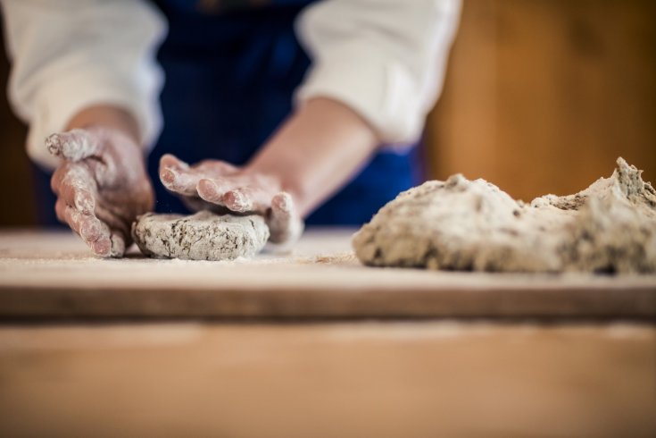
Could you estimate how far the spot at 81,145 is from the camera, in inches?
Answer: approx. 29.5 in
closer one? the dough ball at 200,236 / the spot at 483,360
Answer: the spot at 483,360
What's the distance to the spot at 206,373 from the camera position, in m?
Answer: approx. 0.530 m
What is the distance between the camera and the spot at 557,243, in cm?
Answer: approx. 58.8 cm
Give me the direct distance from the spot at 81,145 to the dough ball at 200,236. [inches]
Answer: approx. 5.7 in
